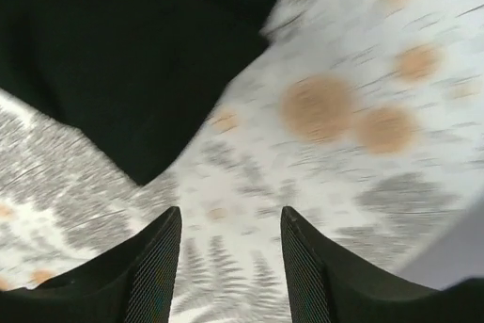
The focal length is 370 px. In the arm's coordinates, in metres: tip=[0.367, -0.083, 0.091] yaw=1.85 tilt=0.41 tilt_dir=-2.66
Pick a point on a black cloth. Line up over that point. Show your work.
Black cloth: pixel (118, 35)
Spot straight below the gripper: (243, 140)
Error right in the image ≈ -0.067 m
Error up in the image ≈ 0.059 m
Image right, in the arm's axes = (cos(yaw), sin(yaw)) = (cos(1.85), sin(1.85)) = (-0.276, 0.961)
Image up, in the arm's axes = (-sin(yaw), cos(yaw)) = (-0.961, -0.276)
Move = error right · image right + error up · image up = -0.067 · (-0.276, 0.961) + 0.059 · (-0.961, -0.276) = (-0.038, -0.081) m
New position = tip + move = (0.367, -0.083) + (-0.038, -0.081) = (0.329, -0.164) m
Distance to move = √((-0.038)² + (-0.081)²) = 0.089 m
Lined up before the move (within 0.02 m)? 0.089 ≥ 0.02, so no
